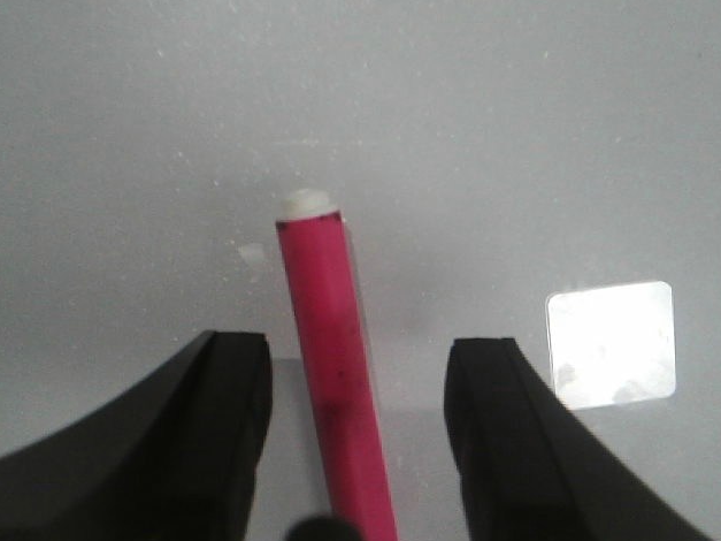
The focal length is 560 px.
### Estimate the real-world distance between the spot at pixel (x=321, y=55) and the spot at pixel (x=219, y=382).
8.4 centimeters

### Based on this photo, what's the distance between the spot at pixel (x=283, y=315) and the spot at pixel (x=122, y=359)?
4.4 centimeters

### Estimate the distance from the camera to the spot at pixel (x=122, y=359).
15.0 centimeters

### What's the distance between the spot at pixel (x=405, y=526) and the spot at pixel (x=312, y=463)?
3.1 centimeters

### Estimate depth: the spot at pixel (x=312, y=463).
15.5 centimeters

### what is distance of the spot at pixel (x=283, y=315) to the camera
14.9 centimeters

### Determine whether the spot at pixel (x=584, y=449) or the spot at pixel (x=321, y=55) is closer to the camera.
the spot at pixel (x=584, y=449)

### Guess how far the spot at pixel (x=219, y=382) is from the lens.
9.8 centimeters

